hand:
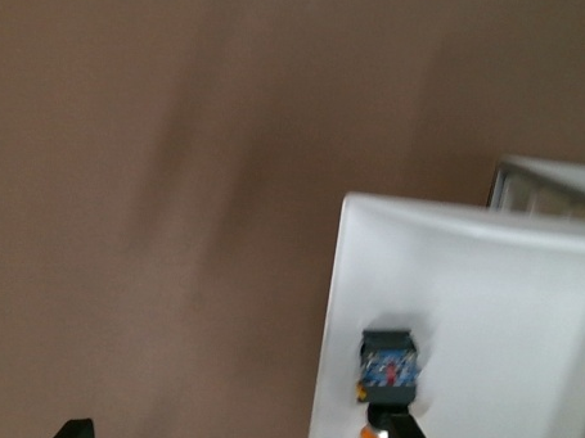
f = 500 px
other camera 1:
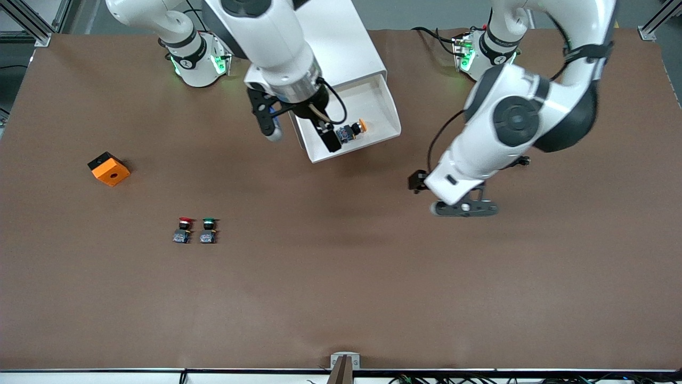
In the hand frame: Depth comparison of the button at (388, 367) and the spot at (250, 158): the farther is the spot at (250, 158).
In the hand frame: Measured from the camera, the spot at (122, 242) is 22.3 in away.
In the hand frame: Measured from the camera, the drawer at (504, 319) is 12.5 in away.
